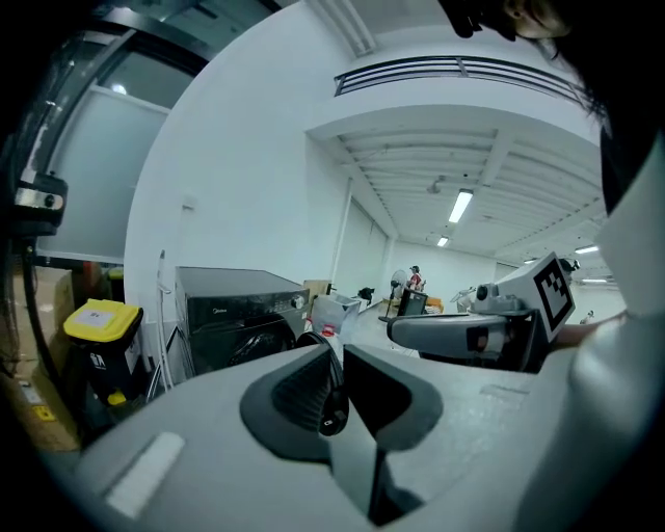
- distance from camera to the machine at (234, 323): 0.50m.
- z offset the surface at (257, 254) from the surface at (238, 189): 0.28m.
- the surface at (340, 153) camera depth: 1.83m.
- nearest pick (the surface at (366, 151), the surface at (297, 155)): The surface at (297, 155).
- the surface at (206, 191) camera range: 0.84m.
